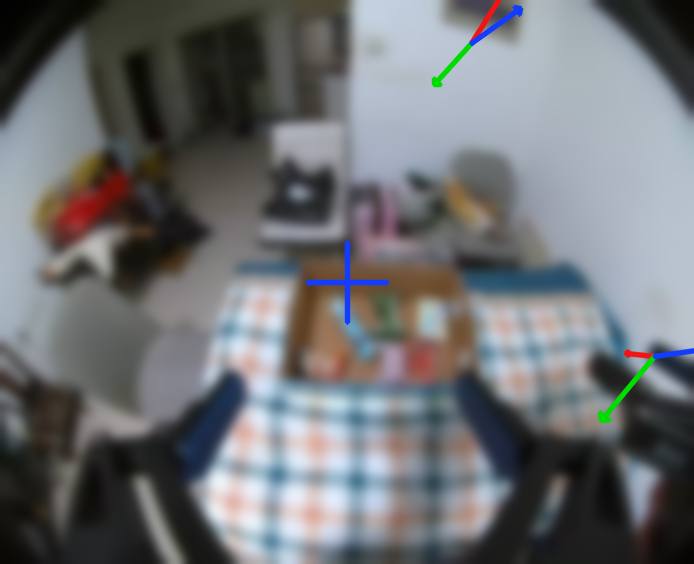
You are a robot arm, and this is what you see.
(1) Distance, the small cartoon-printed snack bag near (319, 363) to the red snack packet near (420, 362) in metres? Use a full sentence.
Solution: Measured point to point, the small cartoon-printed snack bag near (319, 363) and the red snack packet near (420, 362) are 0.19m apart.
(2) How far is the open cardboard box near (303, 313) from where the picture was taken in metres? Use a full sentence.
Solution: From the lens, the open cardboard box near (303, 313) is about 0.54m away.
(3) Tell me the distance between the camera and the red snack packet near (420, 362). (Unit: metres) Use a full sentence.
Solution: The depth of the red snack packet near (420, 362) is 0.48m.
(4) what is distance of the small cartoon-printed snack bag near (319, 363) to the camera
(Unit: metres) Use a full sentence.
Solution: From the lens, the small cartoon-printed snack bag near (319, 363) is about 0.45m away.
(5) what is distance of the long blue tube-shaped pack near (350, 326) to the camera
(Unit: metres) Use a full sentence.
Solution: In camera coordinates, the long blue tube-shaped pack near (350, 326) has a depth of 0.53m.
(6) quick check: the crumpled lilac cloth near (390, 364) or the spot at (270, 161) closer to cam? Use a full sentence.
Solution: Between the crumpled lilac cloth near (390, 364) and the spot at (270, 161), the one more in the foreground is the crumpled lilac cloth near (390, 364).
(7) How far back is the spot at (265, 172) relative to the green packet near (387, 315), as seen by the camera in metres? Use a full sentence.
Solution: The depth gap between the green packet near (387, 315) and the farther spot at (265, 172) is 1.86m.
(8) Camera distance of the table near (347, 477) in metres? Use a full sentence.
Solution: In camera coordinates, the table near (347, 477) has a depth of 0.37m.
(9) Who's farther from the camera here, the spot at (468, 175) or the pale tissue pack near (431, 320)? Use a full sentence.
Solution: In this photo, of the spot at (468, 175) and the pale tissue pack near (431, 320), the more distant one is the spot at (468, 175).
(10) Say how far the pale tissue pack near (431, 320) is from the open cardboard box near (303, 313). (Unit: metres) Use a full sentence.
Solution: distance from the pale tissue pack near (431, 320) to the open cardboard box near (303, 313) is roughly 0.26m
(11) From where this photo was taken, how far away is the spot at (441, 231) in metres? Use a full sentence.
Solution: The spot at (441, 231) lies at roughly 1.21m from the camera.
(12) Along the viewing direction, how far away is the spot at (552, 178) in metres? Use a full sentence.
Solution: Measured from the camera, the spot at (552, 178) is 0.87m away.
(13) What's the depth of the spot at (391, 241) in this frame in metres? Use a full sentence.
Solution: The spot at (391, 241) has a depth from the camera of 1.25m.
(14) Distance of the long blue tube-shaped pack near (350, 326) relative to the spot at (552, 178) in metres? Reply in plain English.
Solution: Straight-line distance, the spot at (552, 178) to the long blue tube-shaped pack near (350, 326): 1.15m.
